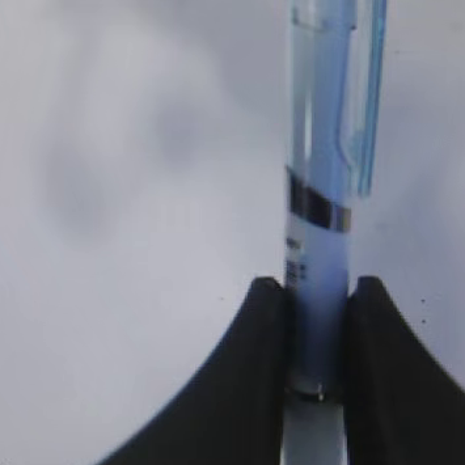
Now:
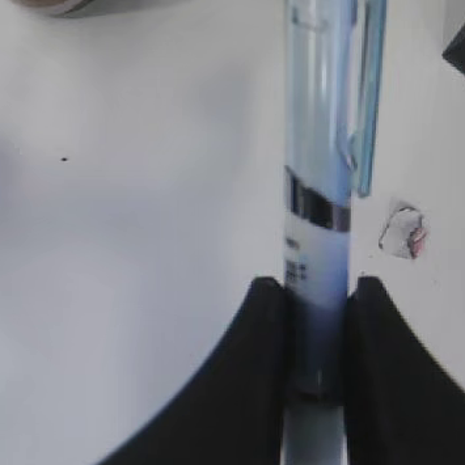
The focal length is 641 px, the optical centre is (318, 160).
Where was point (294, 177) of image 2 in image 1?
moved
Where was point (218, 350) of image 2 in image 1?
on the gripper
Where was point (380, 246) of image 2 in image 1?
out of view
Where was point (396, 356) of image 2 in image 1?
on the gripper
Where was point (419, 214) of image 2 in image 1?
out of view
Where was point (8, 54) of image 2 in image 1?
out of view
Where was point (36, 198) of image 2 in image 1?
hidden
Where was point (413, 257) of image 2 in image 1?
out of view
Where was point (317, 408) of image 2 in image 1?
moved
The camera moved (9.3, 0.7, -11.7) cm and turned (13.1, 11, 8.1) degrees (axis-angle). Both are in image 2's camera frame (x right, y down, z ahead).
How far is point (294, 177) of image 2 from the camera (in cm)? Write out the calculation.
Same point in image 1: it moved, so can't triangulate
Depth by eye ≈ 10.3 cm
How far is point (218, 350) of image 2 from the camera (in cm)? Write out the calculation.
Same point in image 1: it moves with the camera, so can't triangulate
Depth by eye ≈ 9.2 cm
